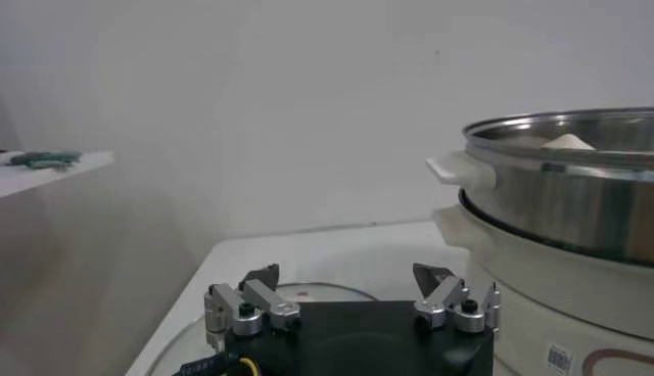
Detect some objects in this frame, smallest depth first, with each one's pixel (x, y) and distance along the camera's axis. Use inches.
- stainless steel steamer pot: [581, 182], 8.6 in
- white electric cooker: [564, 313], 10.1 in
- dark green object: [54, 159], 17.2 in

